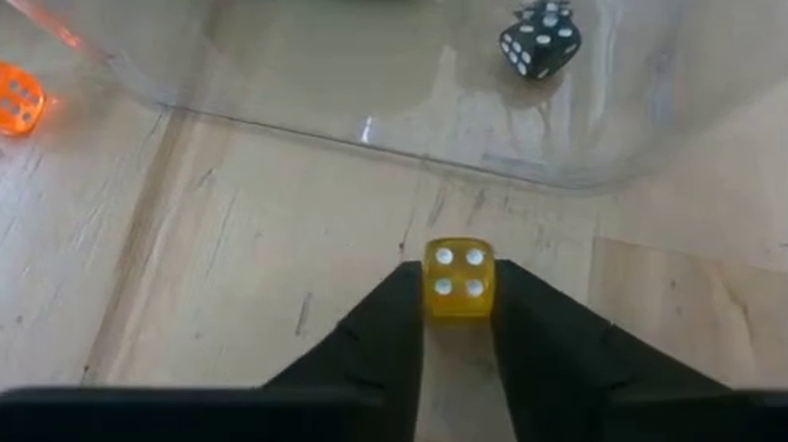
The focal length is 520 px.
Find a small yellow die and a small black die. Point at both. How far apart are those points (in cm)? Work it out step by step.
Small yellow die: at (459, 280), depth: about 10.1 cm
Small black die: at (538, 40), depth: about 11.4 cm
Difference in the image plane: about 5.4 cm
Depth difference = 11.4 - 10.1 = 1.3 cm
Distance = sqrt(difference in the image plane^2 + depth difference^2) = sqrt(5.4^2 + 1.3^2) = 5.6 cm
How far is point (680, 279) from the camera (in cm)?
11.2
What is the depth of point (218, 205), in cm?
11.8
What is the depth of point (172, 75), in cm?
12.9
